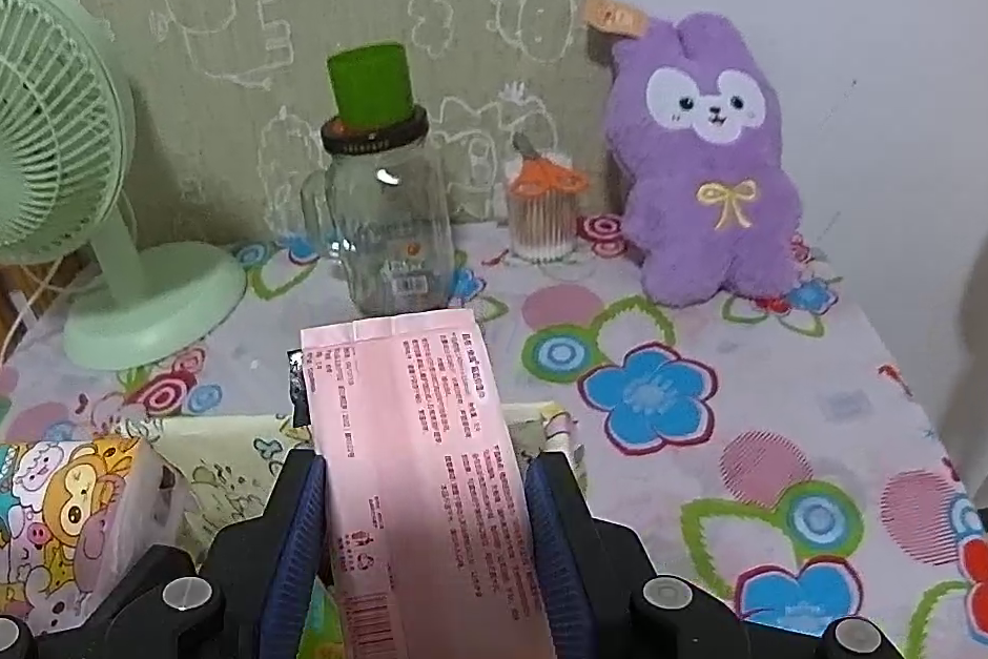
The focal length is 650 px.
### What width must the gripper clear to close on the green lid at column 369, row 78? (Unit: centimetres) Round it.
That'd be about 5 cm.

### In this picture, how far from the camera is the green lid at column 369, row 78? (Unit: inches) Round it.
Estimated at 15 in.

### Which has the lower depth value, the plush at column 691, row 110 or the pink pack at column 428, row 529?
The pink pack, I think.

